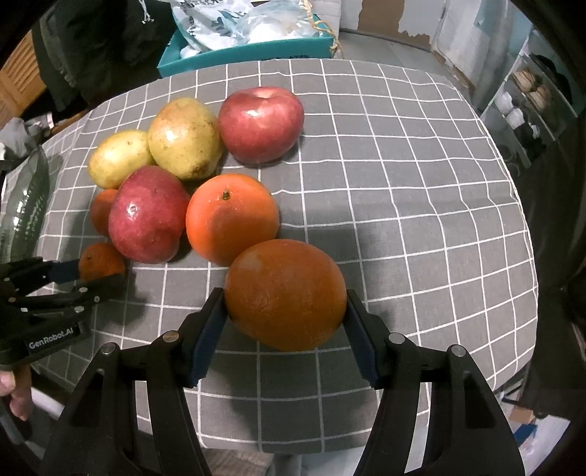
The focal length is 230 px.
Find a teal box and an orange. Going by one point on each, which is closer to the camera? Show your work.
Teal box: pixel (318, 47), depth ≈ 31.4 cm
Orange: pixel (284, 288), depth ≈ 8.8 cm
Depths: 8.8 < 31.4
Closer: orange
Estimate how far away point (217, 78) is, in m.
0.22
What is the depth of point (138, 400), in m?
0.12
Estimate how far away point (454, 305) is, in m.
0.14
